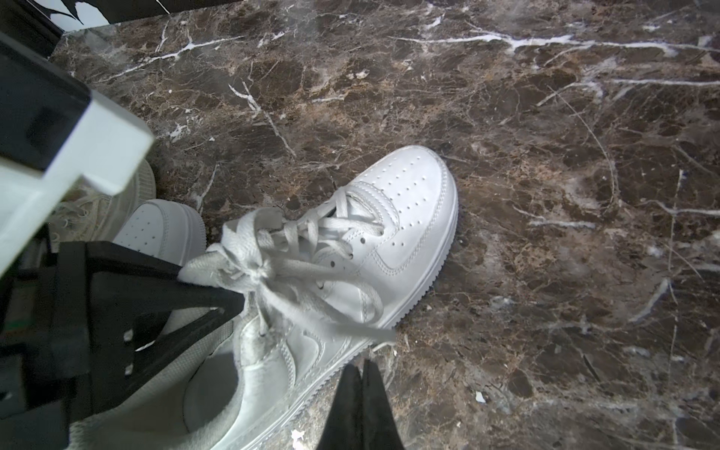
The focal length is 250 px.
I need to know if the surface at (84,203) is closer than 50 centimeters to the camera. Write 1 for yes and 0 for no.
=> 1
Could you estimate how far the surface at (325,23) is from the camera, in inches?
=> approximately 14.0 inches
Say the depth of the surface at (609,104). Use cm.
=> approximately 23.5 centimeters
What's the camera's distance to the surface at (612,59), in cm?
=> approximately 24.8 centimeters
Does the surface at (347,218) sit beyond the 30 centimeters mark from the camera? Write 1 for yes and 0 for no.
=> 0
